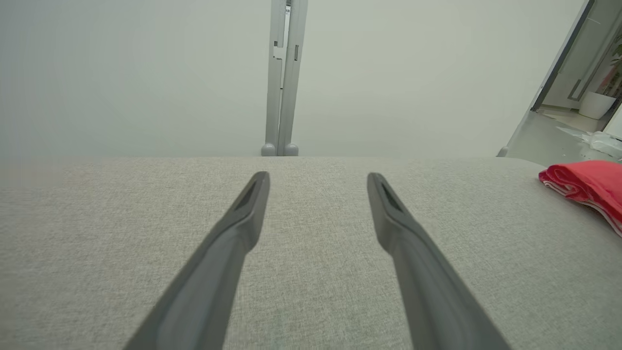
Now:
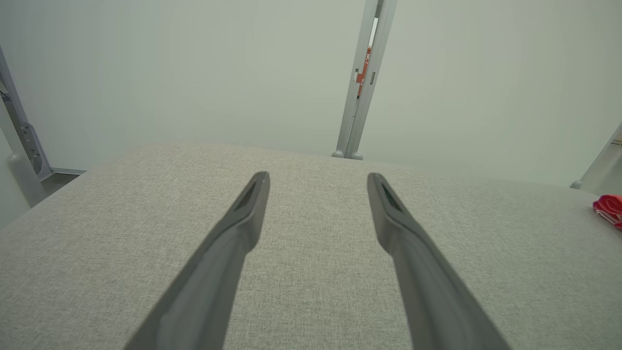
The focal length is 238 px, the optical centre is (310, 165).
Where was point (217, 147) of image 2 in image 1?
[60, 166]
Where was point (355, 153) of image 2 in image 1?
[289, 145]
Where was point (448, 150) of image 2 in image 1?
[386, 130]
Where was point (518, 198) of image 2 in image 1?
[470, 180]
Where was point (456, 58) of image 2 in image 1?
[385, 27]
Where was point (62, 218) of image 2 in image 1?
out of view
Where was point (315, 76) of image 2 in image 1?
[223, 52]
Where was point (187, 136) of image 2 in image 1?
[58, 147]
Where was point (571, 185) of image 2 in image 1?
[500, 152]
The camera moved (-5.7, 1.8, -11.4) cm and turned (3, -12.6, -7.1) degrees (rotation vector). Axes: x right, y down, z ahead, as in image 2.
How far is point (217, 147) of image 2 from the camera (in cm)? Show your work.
In image 1: (60, 166)
Lens distortion: too large to triangulate
Depth ≈ 44.1 cm
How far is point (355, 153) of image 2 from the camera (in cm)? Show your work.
In image 1: (289, 145)
Lens distortion: small
With the camera's turn undone = (289, 145) rotated by (-3, 12.6, 7.1) degrees = (343, 158)
Disparity in x = 343 − 355 = -12 px
Pixels from centre = 343 − 310 = 33 px
Depth = (focal length × move right − pixels from centre × move ahead) ÷ disparity = (238 × (-5.7) − 33 × (-11.4)) ÷ (-12) = (-1356.6 − (-376.2)) ÷ (-12) = -980.4 ÷ (-12) = 81.7 cm
